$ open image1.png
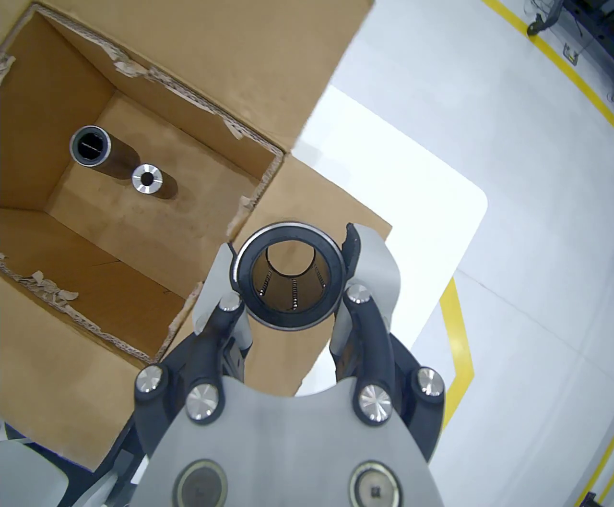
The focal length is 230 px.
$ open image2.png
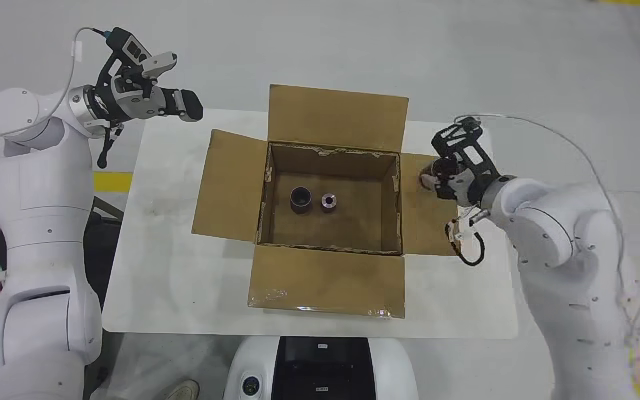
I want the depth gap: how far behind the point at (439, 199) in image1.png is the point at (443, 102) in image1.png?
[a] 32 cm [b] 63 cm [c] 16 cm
b
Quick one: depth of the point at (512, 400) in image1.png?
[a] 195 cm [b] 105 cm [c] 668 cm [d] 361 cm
b
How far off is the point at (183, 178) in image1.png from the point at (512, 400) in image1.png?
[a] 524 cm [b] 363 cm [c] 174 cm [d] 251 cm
c
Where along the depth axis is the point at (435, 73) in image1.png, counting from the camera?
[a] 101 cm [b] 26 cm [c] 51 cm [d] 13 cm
a
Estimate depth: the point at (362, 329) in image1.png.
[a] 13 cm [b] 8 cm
b
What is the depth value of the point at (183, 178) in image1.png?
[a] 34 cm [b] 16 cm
a
